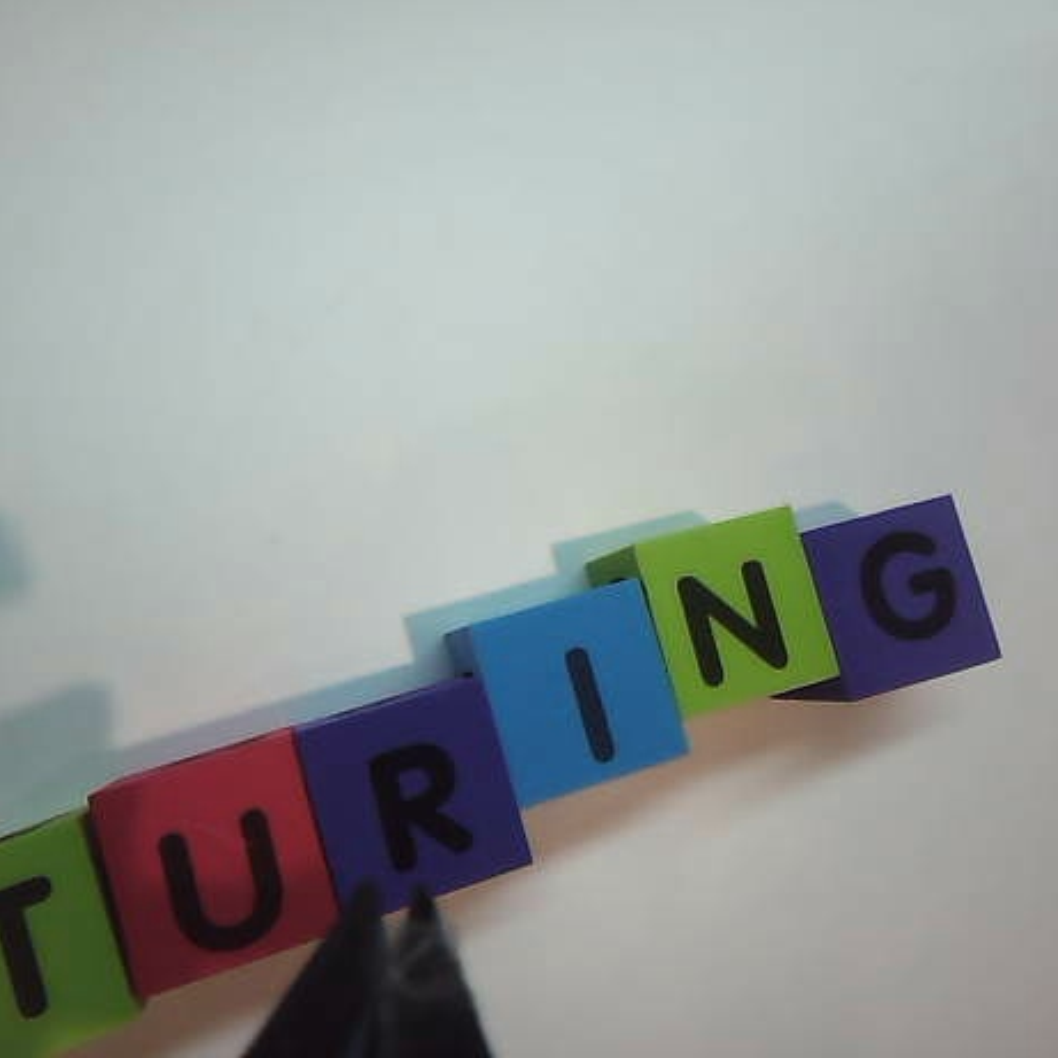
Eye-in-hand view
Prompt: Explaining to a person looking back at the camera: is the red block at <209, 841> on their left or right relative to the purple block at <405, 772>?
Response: Right

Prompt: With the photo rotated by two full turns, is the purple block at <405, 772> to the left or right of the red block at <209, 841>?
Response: Right

